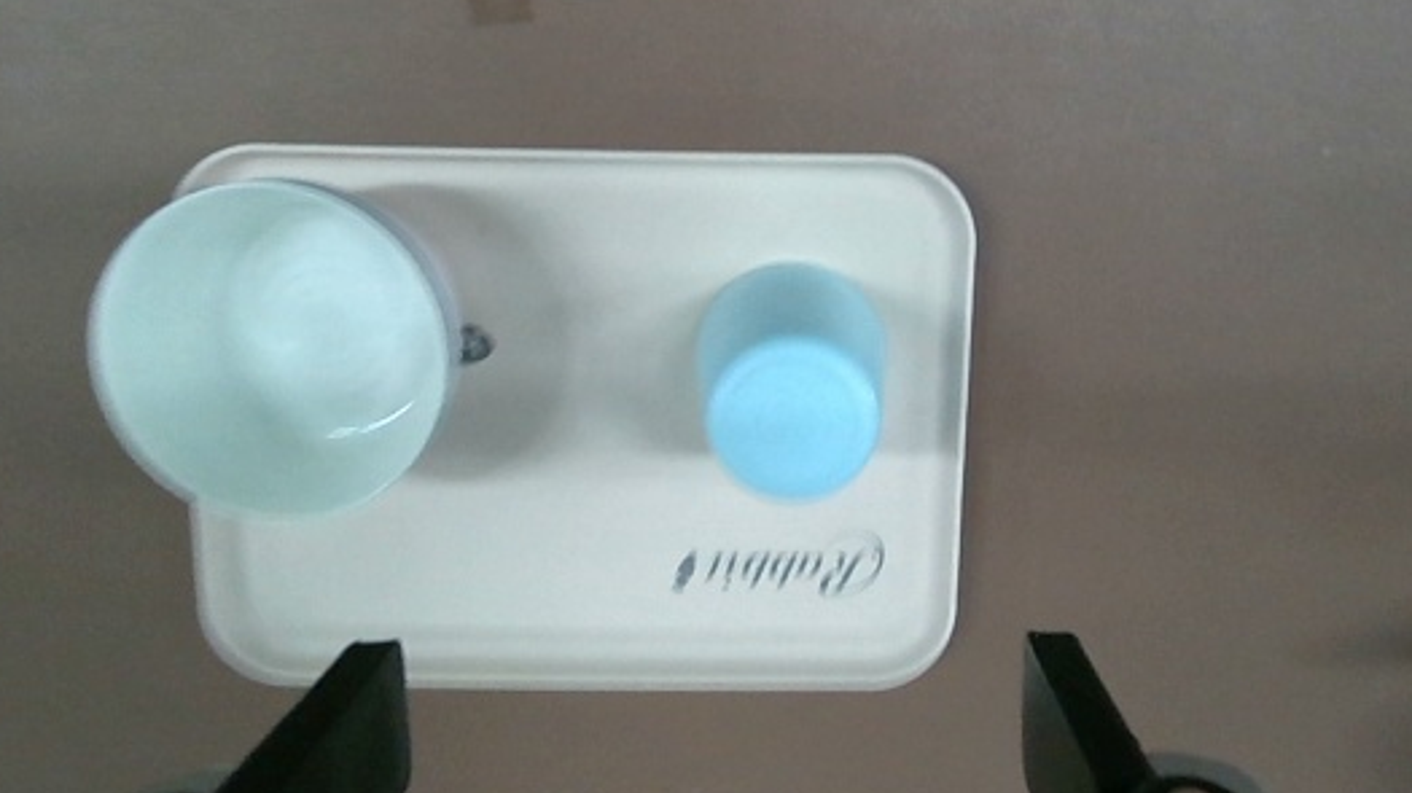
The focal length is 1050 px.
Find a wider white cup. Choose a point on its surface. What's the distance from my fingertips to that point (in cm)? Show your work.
Where the fingertips would meet: at (720, 655), depth: about 16.4 cm
Wider white cup: at (262, 348), depth: about 39.0 cm
Forward = object depth - fingertip depth = 39.0 - 16.4 = 22.6 cm
Right of the fingertips: about -18.6 cm
Down from the fingertips: about -3.0 cm
Total distance = sqrt(forward^2 + right^2 + down^2) = sqrt(22.6^2 + (-18.6)^2 + (-3.0)^2) = 29.4 cm
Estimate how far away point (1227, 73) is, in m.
0.40
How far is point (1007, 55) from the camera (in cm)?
39.8
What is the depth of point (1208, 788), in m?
0.10
